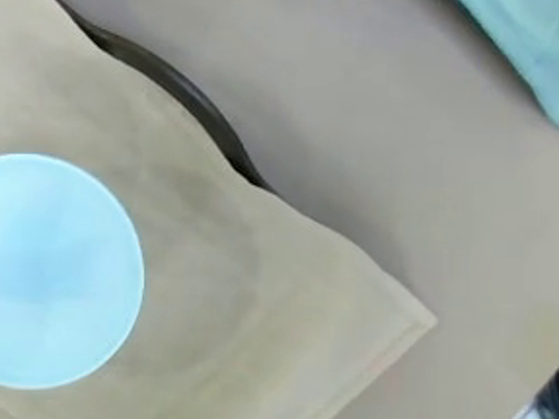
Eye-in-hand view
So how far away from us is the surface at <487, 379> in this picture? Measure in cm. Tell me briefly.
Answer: Close to 42.6 centimeters.
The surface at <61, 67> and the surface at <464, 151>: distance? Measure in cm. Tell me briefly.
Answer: approx 22.7 centimeters
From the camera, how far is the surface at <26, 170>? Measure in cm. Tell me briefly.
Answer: Approximately 30.6 centimeters.
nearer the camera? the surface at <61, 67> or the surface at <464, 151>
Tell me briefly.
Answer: The surface at <61, 67> is closest.
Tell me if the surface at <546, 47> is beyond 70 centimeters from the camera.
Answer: No
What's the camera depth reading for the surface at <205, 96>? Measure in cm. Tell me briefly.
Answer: Maybe 36.9 centimeters.
